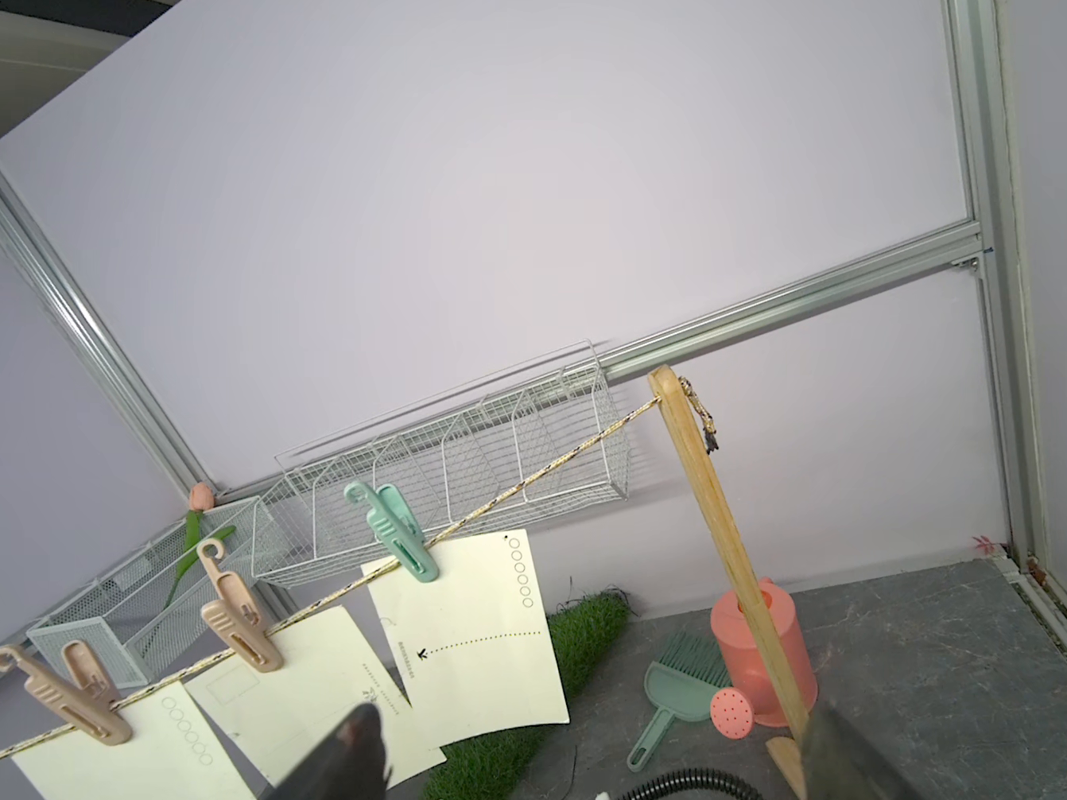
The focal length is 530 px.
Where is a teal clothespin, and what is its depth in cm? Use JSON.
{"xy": [389, 518], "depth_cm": 29.3}
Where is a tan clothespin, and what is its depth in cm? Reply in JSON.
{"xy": [83, 703], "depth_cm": 28.5}
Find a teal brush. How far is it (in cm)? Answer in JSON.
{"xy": [687, 677], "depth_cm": 71.2}
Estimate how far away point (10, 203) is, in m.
0.783
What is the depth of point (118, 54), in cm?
67.8
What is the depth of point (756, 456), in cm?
70.6
